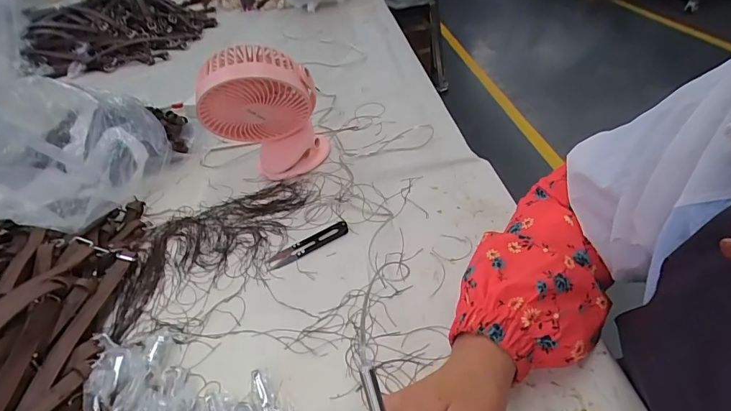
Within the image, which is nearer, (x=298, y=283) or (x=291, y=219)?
(x=298, y=283)

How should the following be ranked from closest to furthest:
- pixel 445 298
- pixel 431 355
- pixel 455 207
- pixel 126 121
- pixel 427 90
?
pixel 431 355 → pixel 445 298 → pixel 455 207 → pixel 126 121 → pixel 427 90

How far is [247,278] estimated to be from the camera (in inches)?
18.01

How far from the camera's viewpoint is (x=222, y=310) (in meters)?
0.426

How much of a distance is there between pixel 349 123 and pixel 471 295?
0.405 metres

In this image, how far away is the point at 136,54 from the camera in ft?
3.383

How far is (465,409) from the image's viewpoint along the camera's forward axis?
0.244 meters

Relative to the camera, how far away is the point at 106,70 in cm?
99.8

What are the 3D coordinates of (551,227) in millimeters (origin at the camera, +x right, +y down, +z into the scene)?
(160, 19, 351)

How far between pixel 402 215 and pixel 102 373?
0.332 meters

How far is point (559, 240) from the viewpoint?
343 mm

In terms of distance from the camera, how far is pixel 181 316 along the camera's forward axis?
43.0 cm

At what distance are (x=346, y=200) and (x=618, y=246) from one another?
1.019 feet

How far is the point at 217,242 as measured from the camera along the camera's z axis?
1.637 feet

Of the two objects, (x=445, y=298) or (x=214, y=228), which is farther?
(x=214, y=228)

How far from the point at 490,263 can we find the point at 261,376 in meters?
0.218

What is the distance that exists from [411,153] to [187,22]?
2.800 ft

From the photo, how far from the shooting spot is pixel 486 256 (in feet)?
1.123

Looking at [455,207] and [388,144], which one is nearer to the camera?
[455,207]

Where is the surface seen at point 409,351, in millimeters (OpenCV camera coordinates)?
(40, 131, 366)

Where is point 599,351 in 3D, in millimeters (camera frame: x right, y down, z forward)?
(192, 120, 336)

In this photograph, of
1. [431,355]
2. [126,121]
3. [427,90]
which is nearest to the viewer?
[431,355]

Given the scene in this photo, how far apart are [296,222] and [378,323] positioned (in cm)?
18.3
